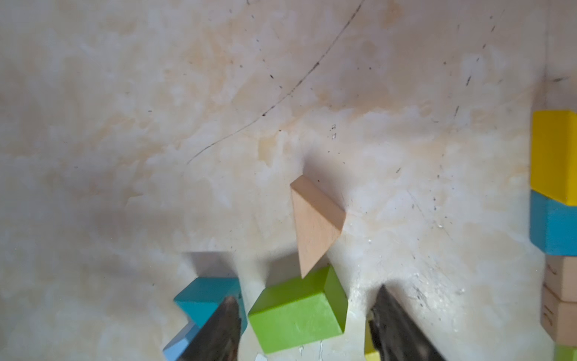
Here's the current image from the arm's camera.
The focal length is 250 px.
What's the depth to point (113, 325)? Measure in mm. 279 mm
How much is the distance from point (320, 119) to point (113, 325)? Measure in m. 0.289 m
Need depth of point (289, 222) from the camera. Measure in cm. 18.9 cm
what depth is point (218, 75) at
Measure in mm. 186 mm
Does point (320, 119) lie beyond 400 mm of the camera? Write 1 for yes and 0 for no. 0
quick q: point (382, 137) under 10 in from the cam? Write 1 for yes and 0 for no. 1
